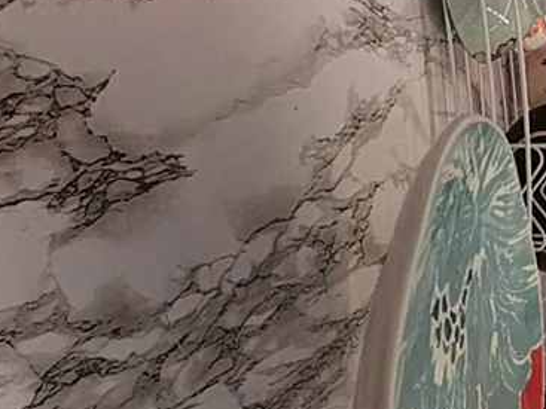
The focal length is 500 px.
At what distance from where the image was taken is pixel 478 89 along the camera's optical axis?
45.6cm

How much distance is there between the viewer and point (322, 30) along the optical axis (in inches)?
11.47

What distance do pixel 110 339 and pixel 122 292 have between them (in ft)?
0.066

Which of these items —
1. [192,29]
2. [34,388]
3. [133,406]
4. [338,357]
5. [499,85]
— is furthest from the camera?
[499,85]

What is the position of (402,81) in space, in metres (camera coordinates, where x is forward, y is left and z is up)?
(0.354, -0.093, 0.092)

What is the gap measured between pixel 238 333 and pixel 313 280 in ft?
0.198

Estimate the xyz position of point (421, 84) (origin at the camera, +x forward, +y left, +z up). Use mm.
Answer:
(376, -114, 96)

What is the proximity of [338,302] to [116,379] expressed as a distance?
15.0 cm

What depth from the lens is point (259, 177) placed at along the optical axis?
257mm

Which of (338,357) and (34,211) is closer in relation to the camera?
(34,211)

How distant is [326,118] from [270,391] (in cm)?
15.9

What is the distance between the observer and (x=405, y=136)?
357mm

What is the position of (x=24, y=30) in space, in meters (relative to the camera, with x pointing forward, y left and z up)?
(0.171, 0.096, 0.067)

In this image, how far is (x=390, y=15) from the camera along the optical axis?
0.344m

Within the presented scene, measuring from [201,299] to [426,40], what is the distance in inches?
11.07

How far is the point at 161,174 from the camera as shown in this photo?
0.709ft

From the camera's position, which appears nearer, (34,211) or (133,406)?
(34,211)

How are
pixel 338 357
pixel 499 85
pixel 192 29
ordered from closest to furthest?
pixel 192 29
pixel 338 357
pixel 499 85

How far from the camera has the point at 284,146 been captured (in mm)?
270

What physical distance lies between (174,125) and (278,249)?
0.088 meters

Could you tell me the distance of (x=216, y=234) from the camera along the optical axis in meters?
0.237

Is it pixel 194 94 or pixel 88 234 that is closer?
pixel 88 234

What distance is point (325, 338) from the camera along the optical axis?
291 millimetres
